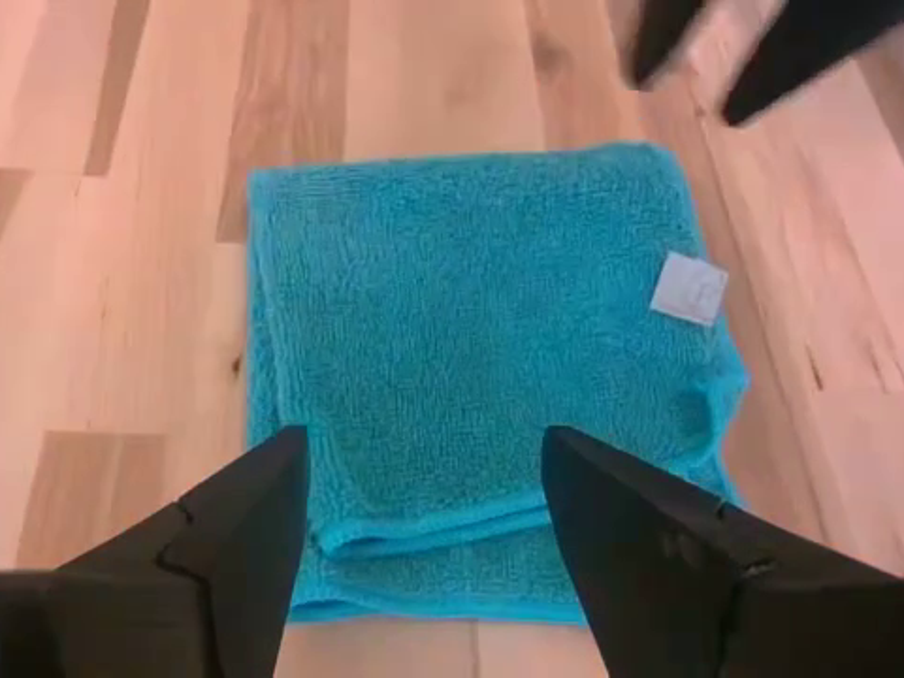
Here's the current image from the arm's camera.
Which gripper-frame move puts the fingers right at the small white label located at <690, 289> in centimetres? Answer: 9 cm right, 0 cm up, 10 cm forward
